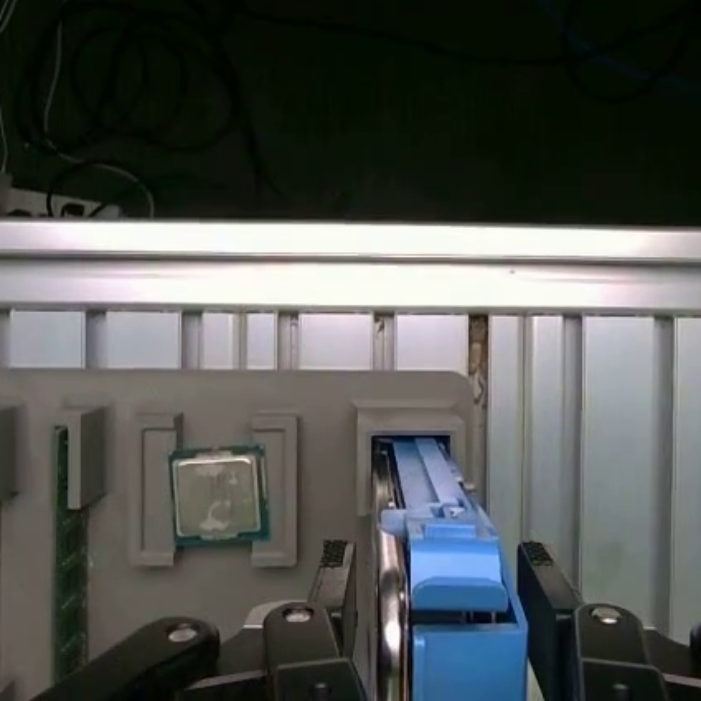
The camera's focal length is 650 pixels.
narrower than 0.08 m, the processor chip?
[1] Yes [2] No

[1] Yes

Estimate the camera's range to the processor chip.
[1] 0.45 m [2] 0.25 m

[2] 0.25 m

